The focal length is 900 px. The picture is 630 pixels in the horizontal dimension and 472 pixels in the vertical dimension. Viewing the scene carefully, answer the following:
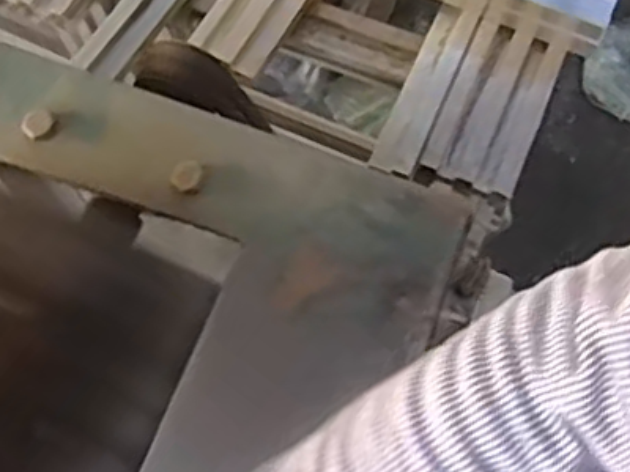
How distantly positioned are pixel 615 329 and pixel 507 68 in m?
0.645

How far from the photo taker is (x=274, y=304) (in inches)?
26.65

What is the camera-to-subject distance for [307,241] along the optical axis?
688 millimetres

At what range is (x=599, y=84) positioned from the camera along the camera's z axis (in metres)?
1.532

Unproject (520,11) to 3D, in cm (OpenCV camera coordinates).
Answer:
(21.6, -23.6, 91.2)

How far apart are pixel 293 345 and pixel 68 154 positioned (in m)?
0.230

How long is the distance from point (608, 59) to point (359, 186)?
102.1 centimetres

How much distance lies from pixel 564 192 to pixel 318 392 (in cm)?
95.5

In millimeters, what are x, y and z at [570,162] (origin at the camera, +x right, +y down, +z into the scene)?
(440, -125, 1507)

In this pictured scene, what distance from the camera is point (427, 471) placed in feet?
1.284

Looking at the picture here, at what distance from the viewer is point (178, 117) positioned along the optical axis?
713mm

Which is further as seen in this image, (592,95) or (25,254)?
(592,95)

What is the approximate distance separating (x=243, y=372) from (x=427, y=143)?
35.1 centimetres

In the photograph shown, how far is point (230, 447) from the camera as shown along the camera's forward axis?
639mm

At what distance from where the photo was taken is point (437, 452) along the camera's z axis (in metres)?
0.390

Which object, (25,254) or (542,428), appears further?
(25,254)

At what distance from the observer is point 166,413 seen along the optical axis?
25.41 inches

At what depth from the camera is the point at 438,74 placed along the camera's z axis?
94.1 cm

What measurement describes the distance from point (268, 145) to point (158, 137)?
8.6 centimetres

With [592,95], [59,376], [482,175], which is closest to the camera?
[59,376]

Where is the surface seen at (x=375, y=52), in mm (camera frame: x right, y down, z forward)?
(67, -201, 967)

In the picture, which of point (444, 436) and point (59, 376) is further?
point (59, 376)

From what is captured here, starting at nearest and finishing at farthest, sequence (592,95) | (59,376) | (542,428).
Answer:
1. (542,428)
2. (59,376)
3. (592,95)
